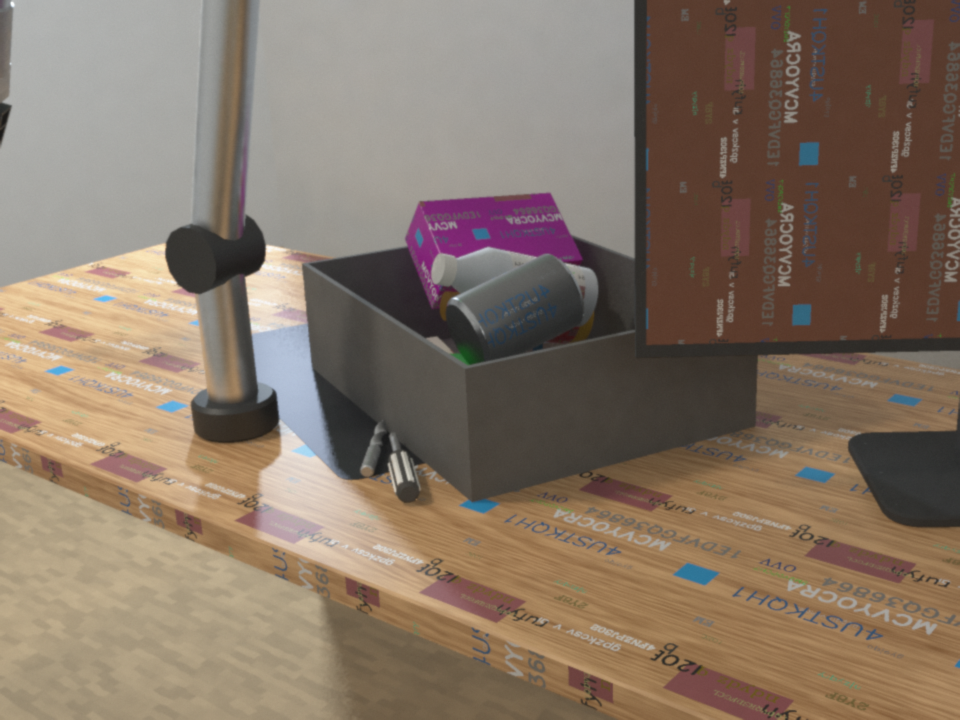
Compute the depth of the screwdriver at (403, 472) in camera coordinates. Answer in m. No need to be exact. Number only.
1.0
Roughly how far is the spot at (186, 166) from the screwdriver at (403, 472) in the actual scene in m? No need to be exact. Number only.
3.8
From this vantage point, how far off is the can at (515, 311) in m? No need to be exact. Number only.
1.1
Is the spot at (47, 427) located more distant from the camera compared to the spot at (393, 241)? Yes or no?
No
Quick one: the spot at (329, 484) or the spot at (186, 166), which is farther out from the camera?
spot at (186, 166)
